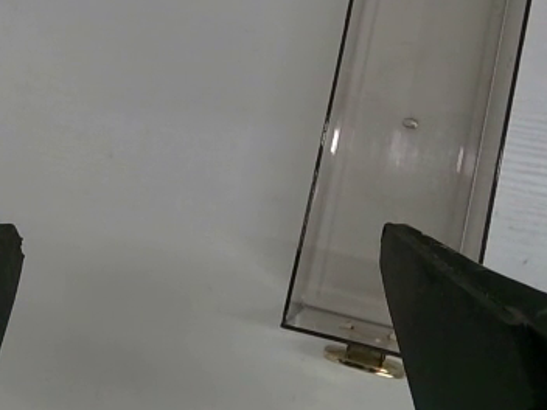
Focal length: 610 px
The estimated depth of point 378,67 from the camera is 34 centimetres.
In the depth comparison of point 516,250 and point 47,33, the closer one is point 516,250.
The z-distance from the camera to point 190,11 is 36 centimetres.
